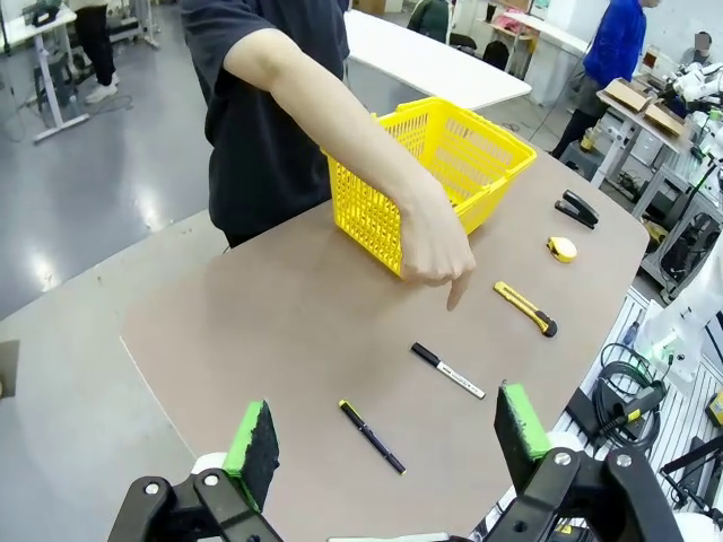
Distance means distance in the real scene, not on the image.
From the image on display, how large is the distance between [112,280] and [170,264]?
0.28m

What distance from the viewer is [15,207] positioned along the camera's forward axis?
185.1cm

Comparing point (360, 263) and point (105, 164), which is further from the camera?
point (105, 164)

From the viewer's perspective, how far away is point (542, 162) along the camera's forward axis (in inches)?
42.53

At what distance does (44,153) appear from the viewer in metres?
2.20

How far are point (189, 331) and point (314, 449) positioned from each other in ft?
0.86

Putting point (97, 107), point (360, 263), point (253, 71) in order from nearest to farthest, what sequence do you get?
point (253, 71)
point (360, 263)
point (97, 107)

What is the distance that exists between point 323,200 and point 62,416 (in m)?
1.28

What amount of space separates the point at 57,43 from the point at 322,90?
3.44 m

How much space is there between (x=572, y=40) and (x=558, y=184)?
3170 millimetres

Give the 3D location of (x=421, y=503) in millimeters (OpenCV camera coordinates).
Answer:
(82, 302, 478)

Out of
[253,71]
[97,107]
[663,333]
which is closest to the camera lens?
[253,71]

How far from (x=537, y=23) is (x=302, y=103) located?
393.6 centimetres

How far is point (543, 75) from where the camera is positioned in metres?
3.48

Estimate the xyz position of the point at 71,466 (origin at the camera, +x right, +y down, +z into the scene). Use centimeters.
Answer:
(-101.5, 68.1, 107.3)

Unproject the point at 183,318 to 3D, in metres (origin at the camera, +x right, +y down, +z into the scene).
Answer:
(-0.276, 0.071, 0.601)

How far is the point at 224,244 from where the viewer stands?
1826mm

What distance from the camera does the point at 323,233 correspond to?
29.84 inches

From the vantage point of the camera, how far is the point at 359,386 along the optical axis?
576 millimetres

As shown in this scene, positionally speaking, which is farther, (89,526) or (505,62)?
(505,62)

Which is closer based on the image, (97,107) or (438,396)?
(438,396)

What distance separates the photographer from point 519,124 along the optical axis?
3158 millimetres

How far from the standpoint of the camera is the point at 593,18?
299.2cm
